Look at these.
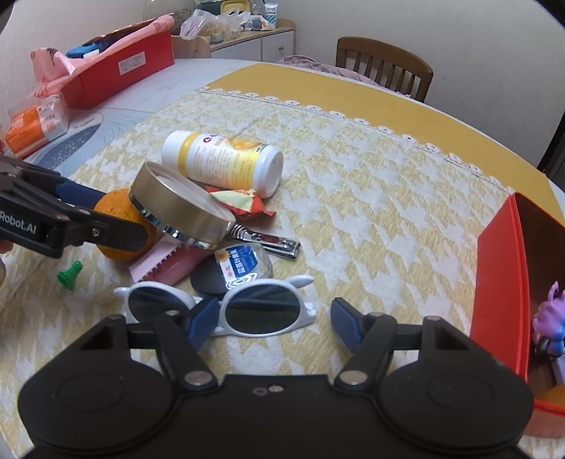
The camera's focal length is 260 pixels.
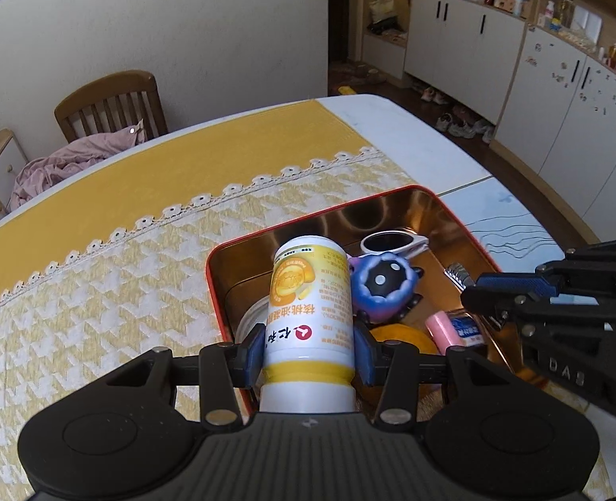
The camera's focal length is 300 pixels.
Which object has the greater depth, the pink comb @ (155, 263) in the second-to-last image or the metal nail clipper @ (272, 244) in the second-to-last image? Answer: metal nail clipper
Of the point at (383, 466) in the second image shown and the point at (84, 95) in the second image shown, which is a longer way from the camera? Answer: point at (84, 95) in the second image shown
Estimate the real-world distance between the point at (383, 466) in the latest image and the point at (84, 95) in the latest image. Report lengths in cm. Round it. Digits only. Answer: 114
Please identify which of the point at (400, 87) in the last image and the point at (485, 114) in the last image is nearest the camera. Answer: point at (485, 114) in the last image
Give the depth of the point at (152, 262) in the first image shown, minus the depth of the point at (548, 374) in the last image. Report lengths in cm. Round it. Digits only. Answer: 8
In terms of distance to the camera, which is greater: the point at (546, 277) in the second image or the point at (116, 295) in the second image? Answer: point at (116, 295) in the second image
